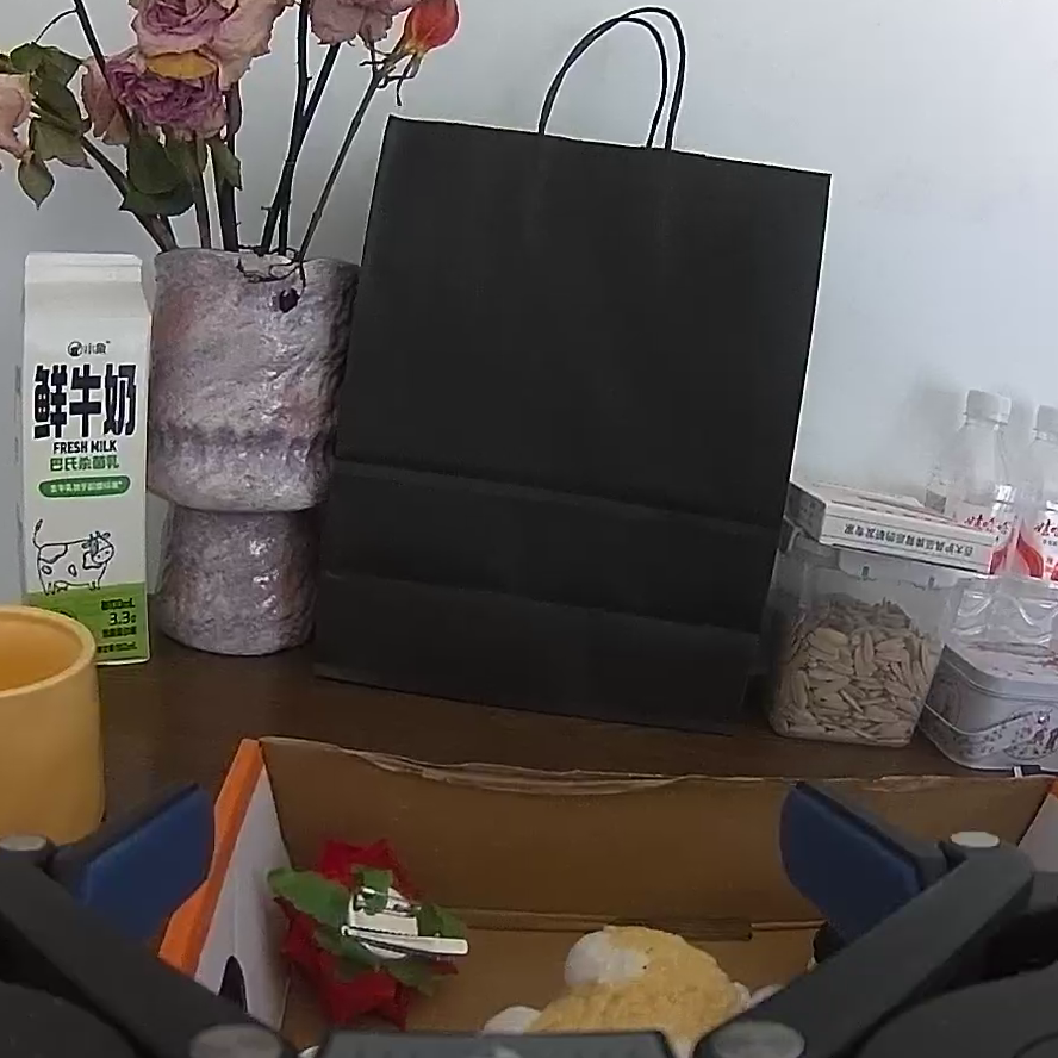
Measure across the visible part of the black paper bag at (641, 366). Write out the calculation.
Actual size ~ 24.9 cm
Endpoints: (355, 320), (801, 392)
Apparent size = sqrt((801 - 355)**2 + (392 - 320)**2) = 452 px
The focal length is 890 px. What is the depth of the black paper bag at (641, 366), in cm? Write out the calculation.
Distance = focal length * actual size / apparent size = 890 * 24.9 / 452 = 49.0 cm
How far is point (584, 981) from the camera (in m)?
0.221
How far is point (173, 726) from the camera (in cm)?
43.2
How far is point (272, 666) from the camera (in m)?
0.523
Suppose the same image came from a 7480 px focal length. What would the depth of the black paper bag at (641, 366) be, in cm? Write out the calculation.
Distance = focal length * actual size / apparent size = 7480 * 24.9 / 452 = 412.1 cm
